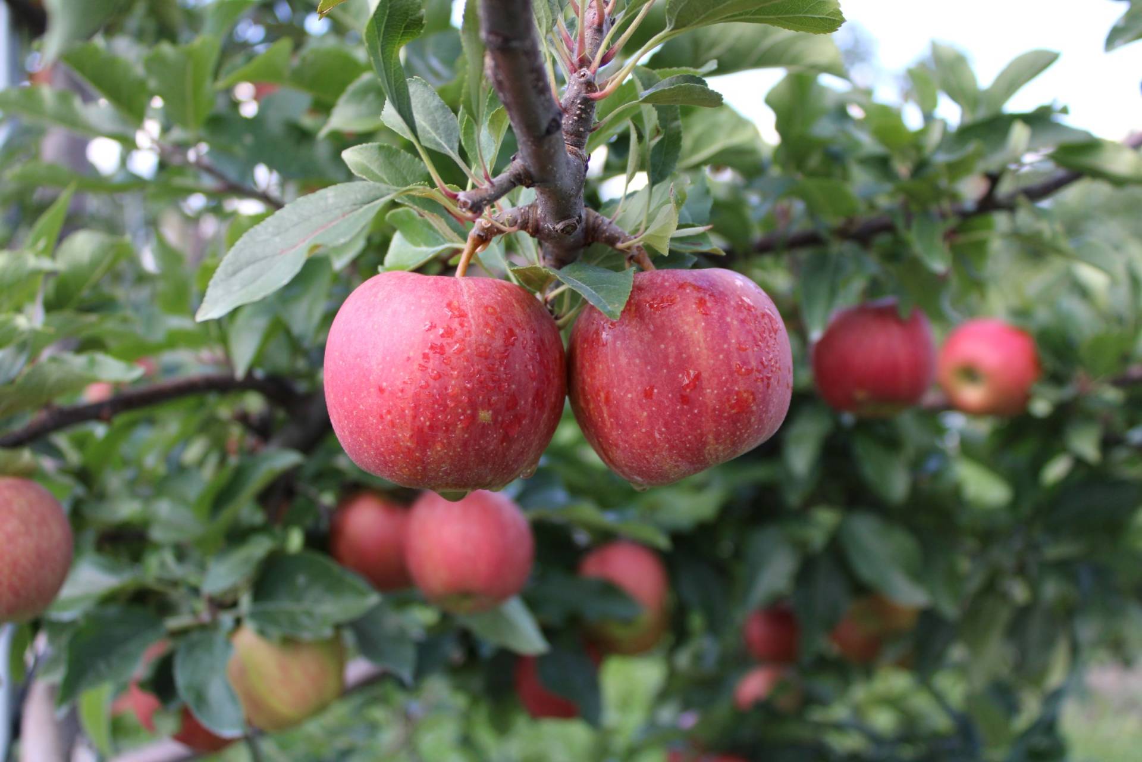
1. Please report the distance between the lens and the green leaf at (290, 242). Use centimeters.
about 37 centimeters
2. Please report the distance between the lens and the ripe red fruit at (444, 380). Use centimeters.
about 37 centimeters
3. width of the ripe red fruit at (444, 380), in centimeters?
about 8 centimeters
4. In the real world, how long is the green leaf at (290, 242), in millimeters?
about 74 millimeters
